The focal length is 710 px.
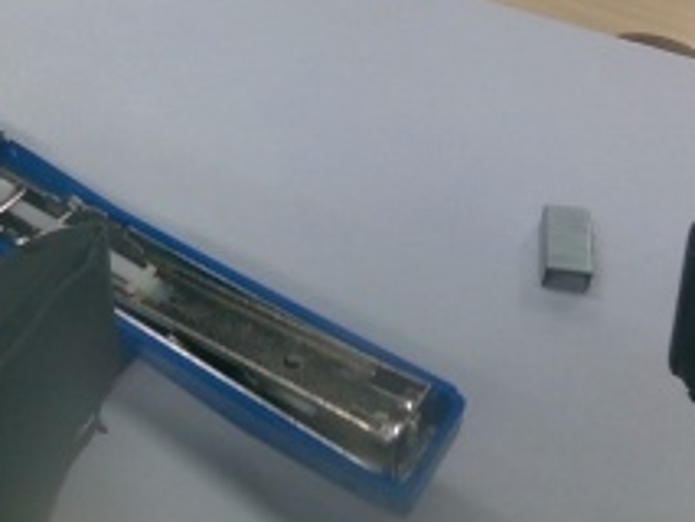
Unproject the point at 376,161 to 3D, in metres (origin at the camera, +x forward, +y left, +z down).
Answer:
(0.227, -0.009, -0.032)

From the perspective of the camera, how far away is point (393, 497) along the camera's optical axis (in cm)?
12.8

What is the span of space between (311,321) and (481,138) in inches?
4.50

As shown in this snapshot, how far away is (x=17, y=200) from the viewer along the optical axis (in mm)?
176

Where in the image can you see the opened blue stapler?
(125, 295)

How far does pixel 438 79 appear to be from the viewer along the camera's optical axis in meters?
0.253

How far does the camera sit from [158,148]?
0.234 meters

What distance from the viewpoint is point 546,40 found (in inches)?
10.54

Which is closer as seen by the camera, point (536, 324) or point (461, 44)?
point (536, 324)

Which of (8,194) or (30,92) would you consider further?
(30,92)

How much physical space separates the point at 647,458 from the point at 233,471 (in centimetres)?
9.3

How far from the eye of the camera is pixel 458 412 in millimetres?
134

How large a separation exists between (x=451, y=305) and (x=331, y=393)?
0.067 m

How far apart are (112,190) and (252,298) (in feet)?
0.312

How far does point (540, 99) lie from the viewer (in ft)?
0.803

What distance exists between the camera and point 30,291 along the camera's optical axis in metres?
0.077

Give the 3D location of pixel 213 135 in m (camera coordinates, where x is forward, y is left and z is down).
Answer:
(0.238, 0.045, -0.043)

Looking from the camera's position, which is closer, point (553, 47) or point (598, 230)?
point (598, 230)
